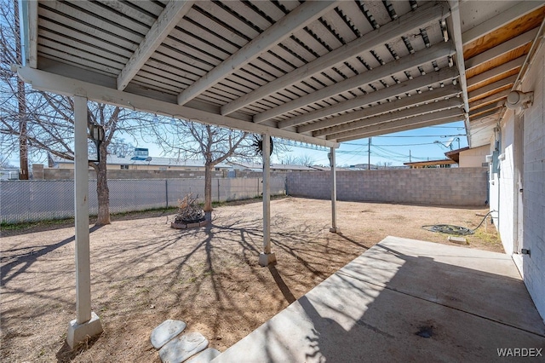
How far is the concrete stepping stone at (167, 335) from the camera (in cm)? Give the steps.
Edges: (152, 345), (184, 322)
True size ≈ 36.9 cm
Apparent size = √((184 - 152)² + (345 - 322)²) = 39 px
Focal length ≈ 230 px
Distance from the camera = focal length · true size / apparent size = 230 · 36.9 / 39 = 217.6 cm
